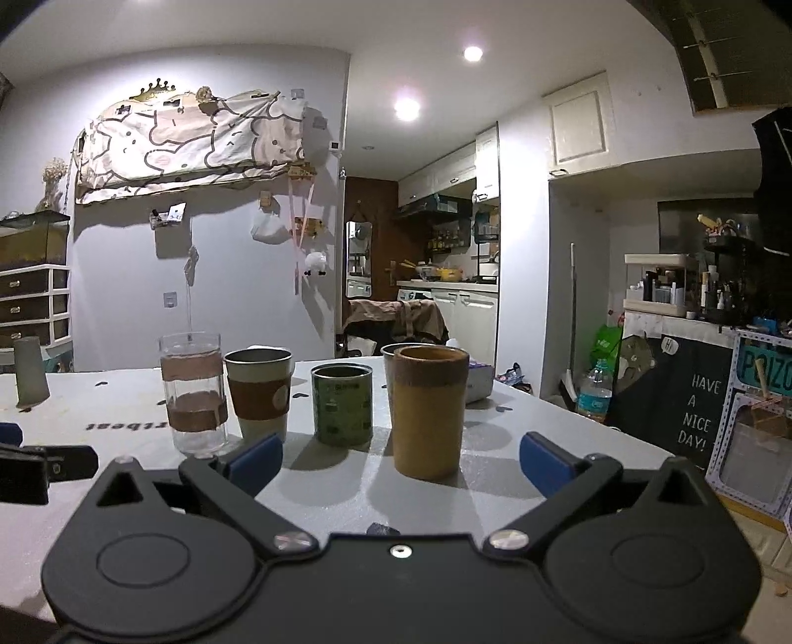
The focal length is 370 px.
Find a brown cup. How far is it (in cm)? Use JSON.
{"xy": [430, 376], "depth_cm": 31.2}
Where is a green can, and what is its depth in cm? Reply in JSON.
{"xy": [342, 388], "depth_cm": 38.9}
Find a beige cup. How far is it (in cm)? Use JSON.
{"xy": [260, 372], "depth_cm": 36.2}
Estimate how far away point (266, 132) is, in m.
1.143
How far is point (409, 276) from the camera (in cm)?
352.9
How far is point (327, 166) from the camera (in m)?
1.283
